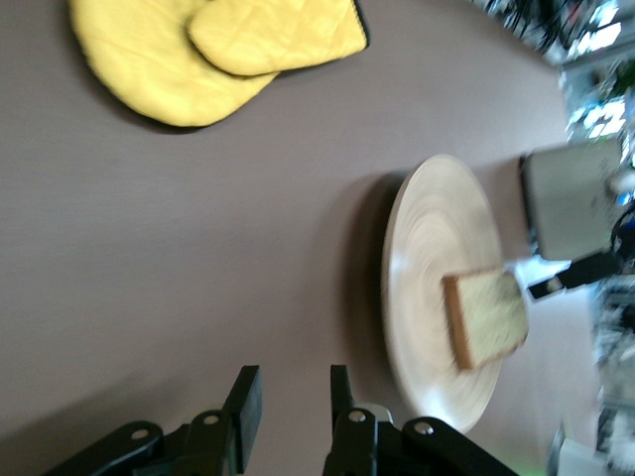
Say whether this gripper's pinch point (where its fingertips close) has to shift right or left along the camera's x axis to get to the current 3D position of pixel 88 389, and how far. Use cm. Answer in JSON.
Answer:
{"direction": "left", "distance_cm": 10.8}

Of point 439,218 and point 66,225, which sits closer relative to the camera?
point 66,225

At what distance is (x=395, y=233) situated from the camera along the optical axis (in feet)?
1.094

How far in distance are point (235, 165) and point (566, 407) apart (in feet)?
3.409

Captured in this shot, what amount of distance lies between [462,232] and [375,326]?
17.7 centimetres

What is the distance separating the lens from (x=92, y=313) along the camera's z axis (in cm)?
19.9

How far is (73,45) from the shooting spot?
0.665 feet

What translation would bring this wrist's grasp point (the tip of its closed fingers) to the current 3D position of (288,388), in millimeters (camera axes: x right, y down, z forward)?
(-14, 49, 127)

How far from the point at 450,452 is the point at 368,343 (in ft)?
0.905

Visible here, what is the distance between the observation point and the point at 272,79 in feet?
1.001

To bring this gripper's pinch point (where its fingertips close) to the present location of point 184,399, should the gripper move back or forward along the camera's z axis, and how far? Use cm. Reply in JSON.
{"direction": "forward", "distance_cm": 6.6}

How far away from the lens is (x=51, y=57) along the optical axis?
0.639 ft

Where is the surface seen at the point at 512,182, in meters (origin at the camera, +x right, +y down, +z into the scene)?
(0.379, -0.117, 0.755)

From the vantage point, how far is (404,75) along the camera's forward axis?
1.527 feet

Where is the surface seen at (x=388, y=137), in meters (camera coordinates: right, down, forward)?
(0.075, -0.117, 0.427)

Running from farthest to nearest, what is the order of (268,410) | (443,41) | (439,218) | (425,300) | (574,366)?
(574,366) → (443,41) → (439,218) → (425,300) → (268,410)

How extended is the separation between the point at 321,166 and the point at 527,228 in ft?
2.097

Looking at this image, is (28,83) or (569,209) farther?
(569,209)

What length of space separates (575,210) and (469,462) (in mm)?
801

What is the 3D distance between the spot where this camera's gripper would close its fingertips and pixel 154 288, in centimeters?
11.1

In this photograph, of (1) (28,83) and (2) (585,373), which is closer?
(1) (28,83)

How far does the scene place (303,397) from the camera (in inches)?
11.88

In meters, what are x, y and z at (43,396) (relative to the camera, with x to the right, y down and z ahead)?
(-0.131, 0.073, 0.181)

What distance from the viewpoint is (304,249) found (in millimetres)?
316

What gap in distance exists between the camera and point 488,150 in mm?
667

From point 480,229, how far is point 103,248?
42.9cm

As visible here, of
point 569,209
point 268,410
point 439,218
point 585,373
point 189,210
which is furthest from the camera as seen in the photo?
point 585,373
